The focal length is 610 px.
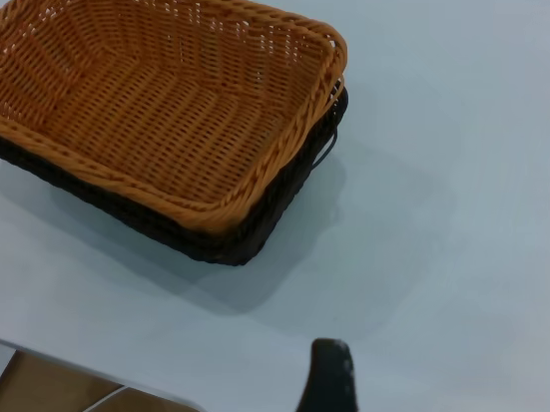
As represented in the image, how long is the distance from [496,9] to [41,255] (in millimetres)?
550

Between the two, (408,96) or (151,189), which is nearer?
(151,189)

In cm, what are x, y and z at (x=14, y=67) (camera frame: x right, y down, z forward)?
(-23.2, -12.4, 54.4)

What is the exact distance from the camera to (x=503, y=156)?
1.918ft

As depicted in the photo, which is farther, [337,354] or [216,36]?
[216,36]

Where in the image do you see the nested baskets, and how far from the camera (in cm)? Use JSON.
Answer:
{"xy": [149, 111], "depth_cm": 57.2}

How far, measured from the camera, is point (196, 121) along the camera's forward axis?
0.562 meters

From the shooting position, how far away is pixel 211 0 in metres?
0.516

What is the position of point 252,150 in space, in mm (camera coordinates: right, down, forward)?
(-21, -50, 542)

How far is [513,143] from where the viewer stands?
59.3cm

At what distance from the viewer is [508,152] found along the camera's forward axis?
0.587 m

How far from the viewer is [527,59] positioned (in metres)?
0.651

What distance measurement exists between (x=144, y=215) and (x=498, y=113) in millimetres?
373

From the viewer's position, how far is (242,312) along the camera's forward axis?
0.509 m

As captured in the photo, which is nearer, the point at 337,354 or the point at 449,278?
the point at 337,354

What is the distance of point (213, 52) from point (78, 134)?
146 mm

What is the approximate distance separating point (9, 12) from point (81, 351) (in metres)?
0.299

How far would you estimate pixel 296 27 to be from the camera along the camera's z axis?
48.3cm
